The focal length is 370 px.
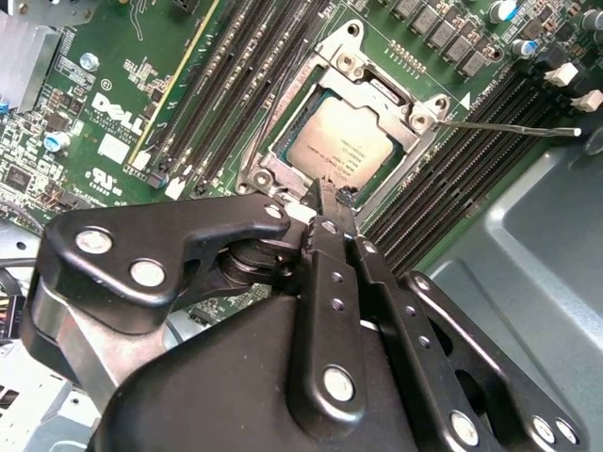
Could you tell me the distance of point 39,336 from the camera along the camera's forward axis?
2.93 inches

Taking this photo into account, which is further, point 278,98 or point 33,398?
point 33,398

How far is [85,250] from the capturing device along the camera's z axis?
6.5cm

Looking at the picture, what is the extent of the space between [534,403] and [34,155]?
23.5cm

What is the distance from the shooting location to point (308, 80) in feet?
0.584

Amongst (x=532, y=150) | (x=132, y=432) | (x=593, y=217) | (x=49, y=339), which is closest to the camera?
(x=132, y=432)

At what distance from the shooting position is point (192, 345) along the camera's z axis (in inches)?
2.55

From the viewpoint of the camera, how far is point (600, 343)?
12.9 cm

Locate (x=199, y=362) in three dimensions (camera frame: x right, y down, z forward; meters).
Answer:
(-0.017, 0.023, 0.061)

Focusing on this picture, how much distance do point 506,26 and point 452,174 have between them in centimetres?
7.1

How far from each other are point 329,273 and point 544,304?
114mm

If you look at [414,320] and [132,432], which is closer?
[132,432]

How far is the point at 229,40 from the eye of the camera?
0.550 ft

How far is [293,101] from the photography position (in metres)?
0.182

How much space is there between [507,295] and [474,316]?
19 mm

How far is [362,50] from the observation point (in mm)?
172

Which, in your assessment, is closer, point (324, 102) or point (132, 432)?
point (132, 432)

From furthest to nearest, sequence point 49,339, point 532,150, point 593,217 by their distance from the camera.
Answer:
point 532,150, point 593,217, point 49,339

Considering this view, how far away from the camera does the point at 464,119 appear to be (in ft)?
0.615

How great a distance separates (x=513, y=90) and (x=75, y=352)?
7.97 inches

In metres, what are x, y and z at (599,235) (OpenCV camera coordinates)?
(0.124, 0.005, 0.153)

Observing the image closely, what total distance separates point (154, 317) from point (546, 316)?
0.151m

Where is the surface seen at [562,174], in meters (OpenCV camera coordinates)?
(0.133, -0.025, 0.186)
